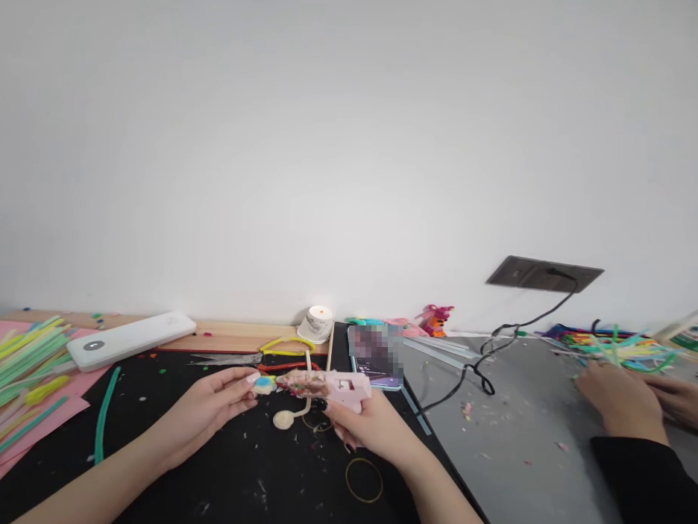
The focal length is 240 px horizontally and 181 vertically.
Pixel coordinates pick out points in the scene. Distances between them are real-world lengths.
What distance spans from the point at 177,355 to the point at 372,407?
0.308m

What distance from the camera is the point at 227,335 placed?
41.6cm

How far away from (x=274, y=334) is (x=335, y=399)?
0.731 ft

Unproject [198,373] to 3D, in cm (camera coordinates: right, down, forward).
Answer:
(-22.5, 22.2, 33.0)

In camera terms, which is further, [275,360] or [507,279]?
[507,279]

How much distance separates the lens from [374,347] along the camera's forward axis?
440mm

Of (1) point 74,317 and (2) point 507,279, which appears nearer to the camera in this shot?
(1) point 74,317

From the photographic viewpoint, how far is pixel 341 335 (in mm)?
470

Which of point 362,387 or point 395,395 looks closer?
point 362,387

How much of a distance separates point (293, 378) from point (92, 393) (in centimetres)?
26.0

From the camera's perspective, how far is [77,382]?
0.271 meters

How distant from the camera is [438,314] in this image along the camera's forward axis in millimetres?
542

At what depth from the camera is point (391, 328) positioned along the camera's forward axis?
1.697 ft

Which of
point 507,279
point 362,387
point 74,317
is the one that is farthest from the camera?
point 507,279

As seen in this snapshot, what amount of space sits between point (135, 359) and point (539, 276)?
772 mm

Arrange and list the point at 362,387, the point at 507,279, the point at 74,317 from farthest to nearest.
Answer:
1. the point at 507,279
2. the point at 74,317
3. the point at 362,387

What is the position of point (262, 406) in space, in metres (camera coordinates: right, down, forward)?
(-0.119, 0.261, 0.310)

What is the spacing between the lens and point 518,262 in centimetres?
50.8

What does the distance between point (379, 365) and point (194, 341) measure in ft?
1.079

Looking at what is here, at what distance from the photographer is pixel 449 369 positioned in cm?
47.6

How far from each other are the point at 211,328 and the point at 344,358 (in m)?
0.257

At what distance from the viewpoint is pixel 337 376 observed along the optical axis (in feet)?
0.892

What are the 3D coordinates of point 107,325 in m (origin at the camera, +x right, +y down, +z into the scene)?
(-0.420, 0.148, 0.367)
